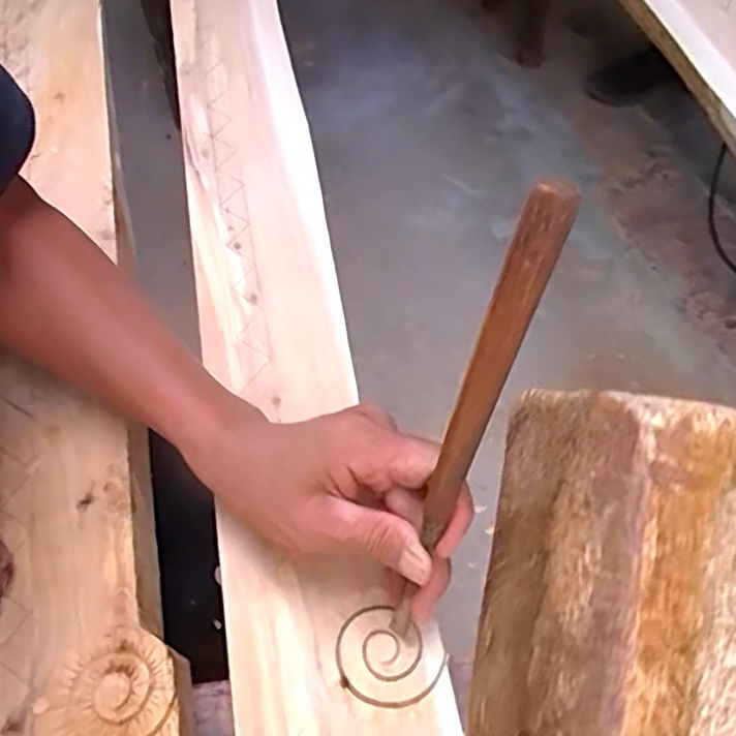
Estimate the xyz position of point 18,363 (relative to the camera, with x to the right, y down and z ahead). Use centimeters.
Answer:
(-24.4, -0.3, 46.8)

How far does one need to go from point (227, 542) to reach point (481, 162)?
1189 millimetres

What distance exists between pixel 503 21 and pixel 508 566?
1.67m

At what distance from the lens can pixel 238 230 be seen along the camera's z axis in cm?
52.6

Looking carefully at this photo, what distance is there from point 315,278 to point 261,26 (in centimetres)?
32.1

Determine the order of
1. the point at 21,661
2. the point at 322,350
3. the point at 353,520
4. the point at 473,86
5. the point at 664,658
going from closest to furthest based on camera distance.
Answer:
1. the point at 664,658
2. the point at 353,520
3. the point at 21,661
4. the point at 322,350
5. the point at 473,86

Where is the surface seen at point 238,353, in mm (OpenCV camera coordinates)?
(-91, -11, 470)

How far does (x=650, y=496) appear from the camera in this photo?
96 millimetres

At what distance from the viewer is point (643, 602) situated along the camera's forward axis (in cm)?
9.6

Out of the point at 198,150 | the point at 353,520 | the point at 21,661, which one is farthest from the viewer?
the point at 198,150

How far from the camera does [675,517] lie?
0.318 ft

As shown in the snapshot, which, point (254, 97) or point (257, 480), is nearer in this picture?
point (257, 480)

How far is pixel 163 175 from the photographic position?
1439mm

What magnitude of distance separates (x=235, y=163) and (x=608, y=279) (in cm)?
91.6

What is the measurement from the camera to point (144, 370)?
38.5 cm

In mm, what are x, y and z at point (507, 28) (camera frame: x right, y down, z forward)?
(317, -774, 1527)

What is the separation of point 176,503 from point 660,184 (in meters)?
1.19

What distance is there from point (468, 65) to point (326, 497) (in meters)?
1.41

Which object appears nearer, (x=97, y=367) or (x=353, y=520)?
(x=353, y=520)

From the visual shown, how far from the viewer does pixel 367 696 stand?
0.36m

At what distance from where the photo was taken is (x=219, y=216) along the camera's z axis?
0.54m

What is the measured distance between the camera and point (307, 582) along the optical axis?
0.38 meters

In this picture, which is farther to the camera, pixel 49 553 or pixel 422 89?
pixel 422 89
